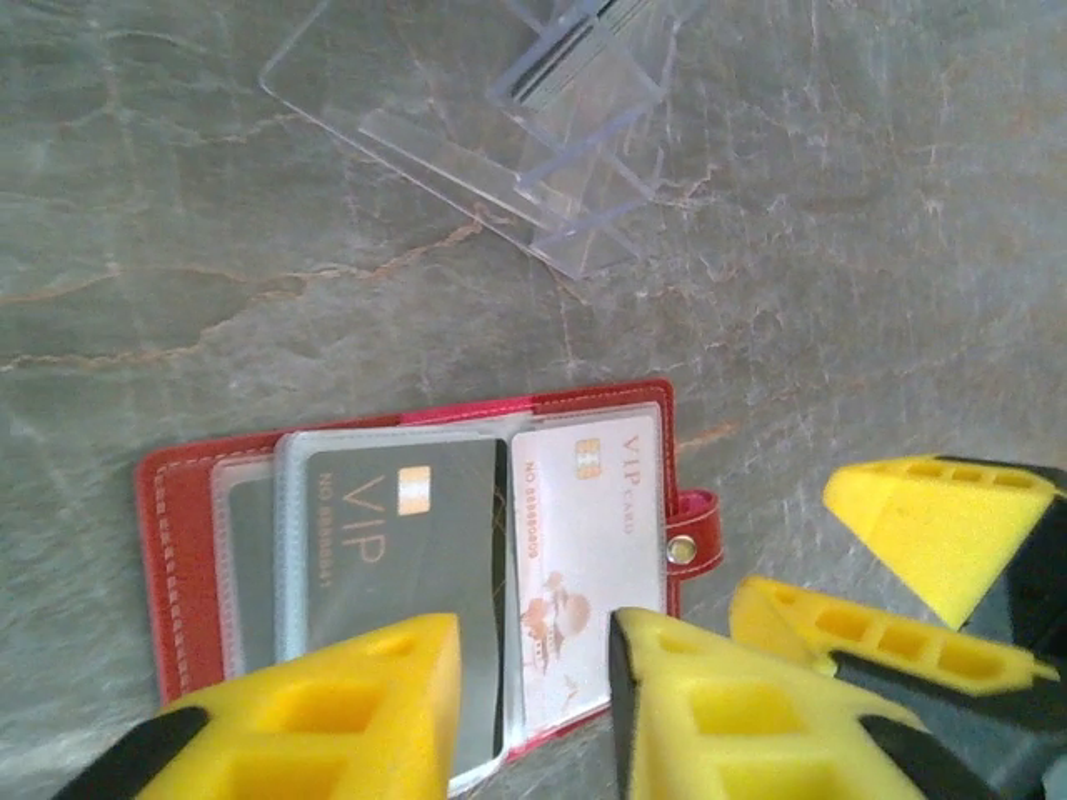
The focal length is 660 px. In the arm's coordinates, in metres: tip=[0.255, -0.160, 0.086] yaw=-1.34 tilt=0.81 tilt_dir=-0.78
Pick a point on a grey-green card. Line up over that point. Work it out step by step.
Grey-green card: at (392, 559)
Where the gripper would land: (332, 549)
Offset right in the image ≈ 0.014 m
Offset up in the image ≈ -0.005 m
Image right, in the arm's axes = (cos(yaw), sin(yaw)) = (cos(-1.34), sin(-1.34)) = (0.229, -0.973)
Image up, in the arm's axes = (-sin(yaw), cos(yaw)) = (0.973, 0.229)
Move = offset right × image right + offset up × image up = 0.014 × (0.229, -0.973) + (-0.005) × (0.973, 0.229) = (-0.002, -0.015) m
New position = tip + move = (0.255, -0.160) + (-0.002, -0.015) = (0.253, -0.175) m
Length of the move = √((-0.002)² + (-0.015)²) = 0.015 m
Lined up to begin with (within 0.02 m)? 0.015 < 0.02, so yes
